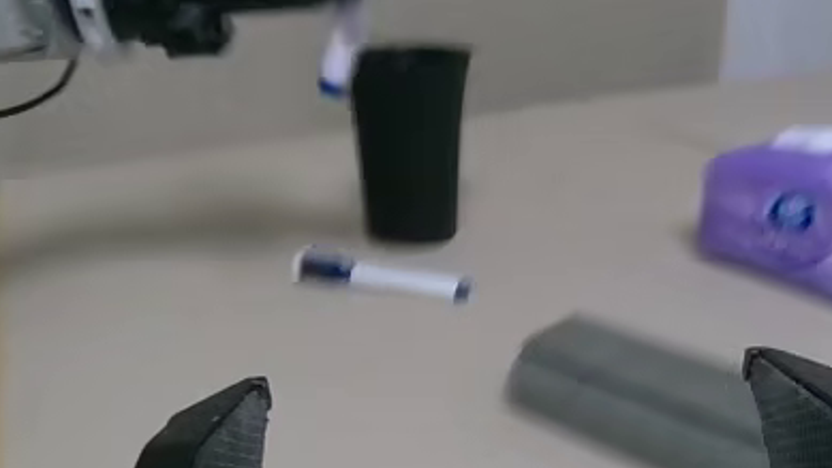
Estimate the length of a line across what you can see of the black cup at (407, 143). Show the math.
Physical span ~ 6.2 cm
Opposite edges: (358, 140), (458, 147)
Apparent span = sqrt((458 - 358)**2 + (147 - 140)**2) = 100 px
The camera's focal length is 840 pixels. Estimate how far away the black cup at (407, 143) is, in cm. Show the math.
Depth = focal length * physical span / apparent span = 840 * 6.2 / 100 = 52.1 cm
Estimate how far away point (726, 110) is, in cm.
84.1
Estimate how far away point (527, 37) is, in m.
1.246
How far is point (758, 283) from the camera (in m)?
0.478
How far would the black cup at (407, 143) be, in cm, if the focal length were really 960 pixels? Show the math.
Depth = focal length * physical span / apparent span = 960 * 6.2 / 100 = 59.5 cm
